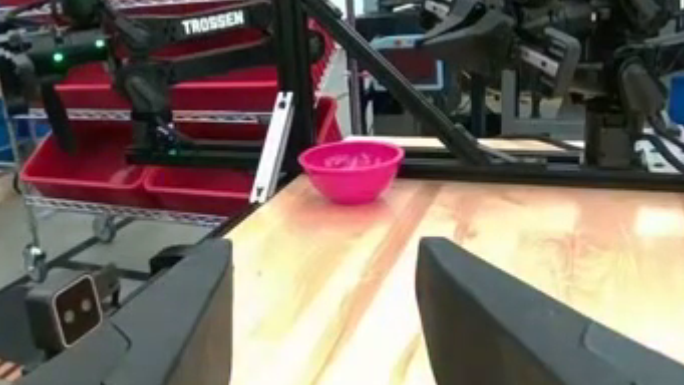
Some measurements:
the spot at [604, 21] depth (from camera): 66.3 centimetres.
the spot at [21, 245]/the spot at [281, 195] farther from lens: The spot at [21, 245].
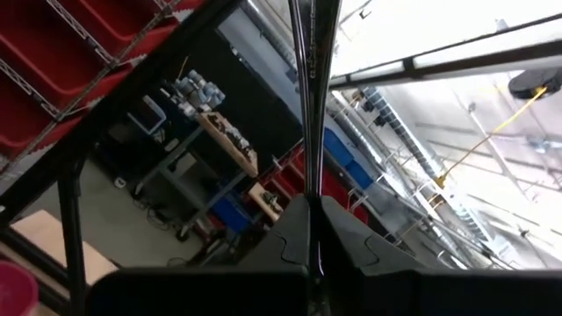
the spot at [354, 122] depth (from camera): 433.6 centimetres.
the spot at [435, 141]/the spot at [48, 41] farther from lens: The spot at [435, 141].
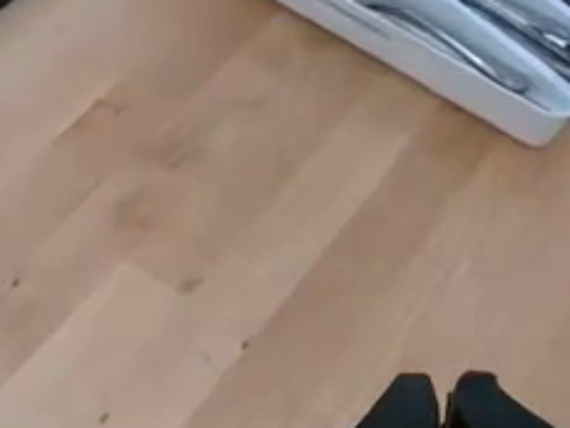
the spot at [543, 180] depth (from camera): 52.1 centimetres.
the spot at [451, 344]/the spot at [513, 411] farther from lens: The spot at [451, 344].
